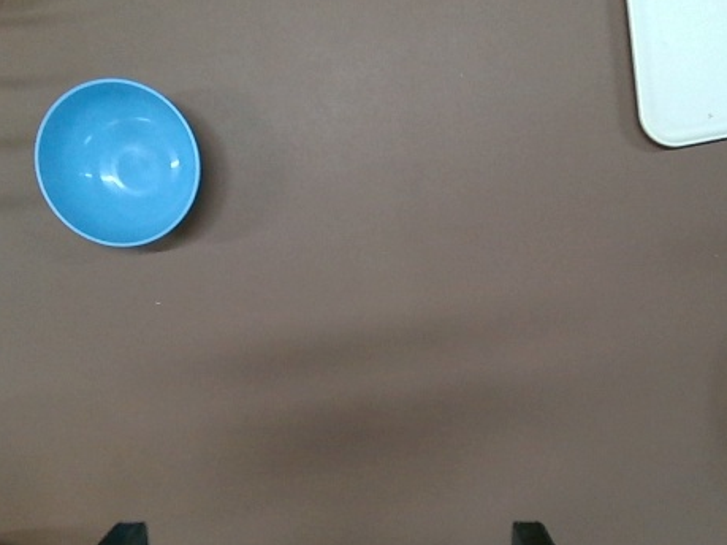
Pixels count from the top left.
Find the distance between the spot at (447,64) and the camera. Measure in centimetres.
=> 54.9 centimetres
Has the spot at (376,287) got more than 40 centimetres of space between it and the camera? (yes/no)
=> yes
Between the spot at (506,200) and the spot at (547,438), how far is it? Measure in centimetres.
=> 23.5 centimetres
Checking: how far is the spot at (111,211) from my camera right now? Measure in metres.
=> 0.549 metres
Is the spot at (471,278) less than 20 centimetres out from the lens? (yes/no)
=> no
